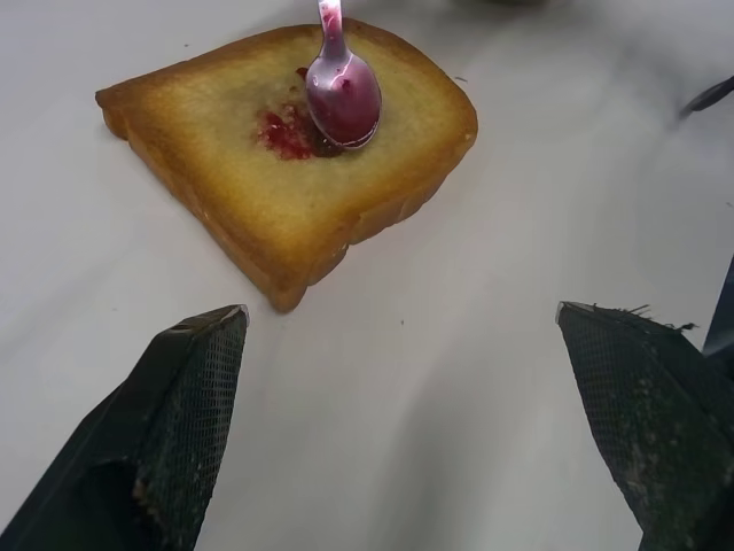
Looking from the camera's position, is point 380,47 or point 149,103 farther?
point 380,47

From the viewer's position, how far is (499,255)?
0.625ft

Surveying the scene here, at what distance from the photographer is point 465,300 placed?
17.6cm

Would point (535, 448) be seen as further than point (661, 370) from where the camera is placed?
Yes

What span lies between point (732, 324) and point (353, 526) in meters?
0.179

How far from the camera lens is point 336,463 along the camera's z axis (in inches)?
5.45

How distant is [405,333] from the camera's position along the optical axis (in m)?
0.164

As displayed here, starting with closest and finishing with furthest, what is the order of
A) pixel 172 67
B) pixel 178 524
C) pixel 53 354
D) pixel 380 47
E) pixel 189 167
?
pixel 178 524 < pixel 53 354 < pixel 189 167 < pixel 172 67 < pixel 380 47

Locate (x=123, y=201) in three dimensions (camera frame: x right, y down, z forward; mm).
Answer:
(-91, -31, 171)

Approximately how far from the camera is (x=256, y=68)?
0.639ft

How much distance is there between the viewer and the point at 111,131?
0.595 feet

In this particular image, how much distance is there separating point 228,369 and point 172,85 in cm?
13.9

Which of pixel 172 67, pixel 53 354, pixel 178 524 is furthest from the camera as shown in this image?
pixel 172 67

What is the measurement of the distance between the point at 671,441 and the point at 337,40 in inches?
6.06

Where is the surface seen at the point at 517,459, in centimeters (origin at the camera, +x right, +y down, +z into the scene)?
(5.0, 5.8, 14.9)

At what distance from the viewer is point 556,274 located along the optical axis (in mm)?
191

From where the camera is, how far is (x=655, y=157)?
245 millimetres

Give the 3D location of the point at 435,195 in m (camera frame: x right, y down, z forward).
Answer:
(0.031, -0.038, 0.201)

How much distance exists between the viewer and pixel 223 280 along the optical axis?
0.532 feet

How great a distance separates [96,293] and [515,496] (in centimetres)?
15.2

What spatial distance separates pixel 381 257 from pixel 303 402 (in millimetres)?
64

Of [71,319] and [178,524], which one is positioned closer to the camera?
[178,524]
